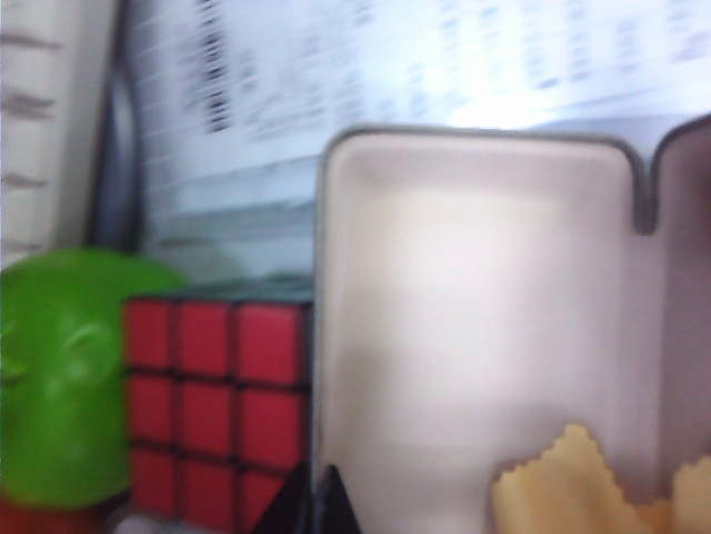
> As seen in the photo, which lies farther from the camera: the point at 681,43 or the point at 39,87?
point at 39,87
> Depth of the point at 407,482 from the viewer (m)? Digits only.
0.116
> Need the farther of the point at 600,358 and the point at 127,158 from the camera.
point at 127,158
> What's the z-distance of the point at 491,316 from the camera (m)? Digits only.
0.117
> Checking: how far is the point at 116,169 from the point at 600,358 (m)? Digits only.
0.187
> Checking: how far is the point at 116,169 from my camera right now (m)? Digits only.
0.203
